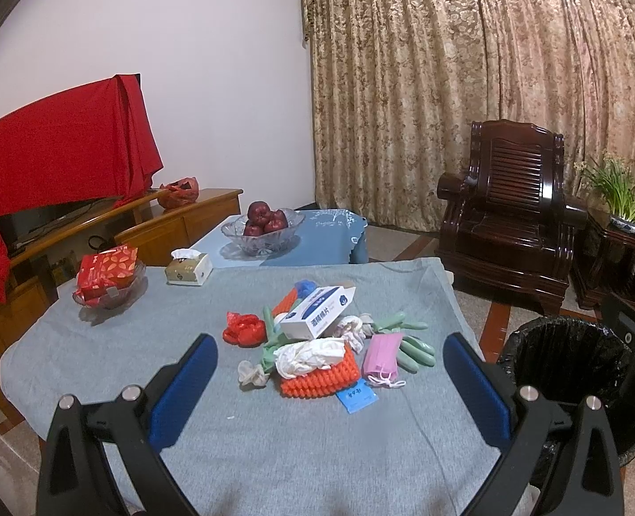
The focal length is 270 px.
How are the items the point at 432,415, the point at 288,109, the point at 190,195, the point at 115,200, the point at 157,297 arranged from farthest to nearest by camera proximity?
the point at 288,109, the point at 190,195, the point at 115,200, the point at 157,297, the point at 432,415

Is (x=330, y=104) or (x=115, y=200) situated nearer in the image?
(x=115, y=200)

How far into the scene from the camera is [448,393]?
318 mm

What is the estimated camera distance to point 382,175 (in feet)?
7.664

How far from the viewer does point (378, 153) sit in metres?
2.270

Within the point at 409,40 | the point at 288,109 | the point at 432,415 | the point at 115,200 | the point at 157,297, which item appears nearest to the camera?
the point at 432,415

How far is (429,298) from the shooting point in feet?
1.691

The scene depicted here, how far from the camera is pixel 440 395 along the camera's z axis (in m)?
0.318

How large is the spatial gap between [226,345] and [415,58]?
2.409 metres

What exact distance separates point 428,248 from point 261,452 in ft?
6.459

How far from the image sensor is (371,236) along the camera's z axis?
231.5 centimetres

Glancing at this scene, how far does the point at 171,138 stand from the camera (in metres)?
1.531

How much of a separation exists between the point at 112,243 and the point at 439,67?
257.4 cm

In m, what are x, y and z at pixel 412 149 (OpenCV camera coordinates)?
(0.797, -0.931, 2.090)

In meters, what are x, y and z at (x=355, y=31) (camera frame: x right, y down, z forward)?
(0.319, -2.112, 1.862)

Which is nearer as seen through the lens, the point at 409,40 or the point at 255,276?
the point at 255,276

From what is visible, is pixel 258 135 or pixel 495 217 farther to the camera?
pixel 258 135

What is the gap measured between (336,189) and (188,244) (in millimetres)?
1680

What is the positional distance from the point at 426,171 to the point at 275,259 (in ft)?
5.949

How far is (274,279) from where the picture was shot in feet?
2.192

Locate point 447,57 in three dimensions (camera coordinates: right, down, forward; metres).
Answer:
(0.989, -1.574, 1.515)

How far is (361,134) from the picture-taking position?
7.503 ft

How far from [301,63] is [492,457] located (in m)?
3.039
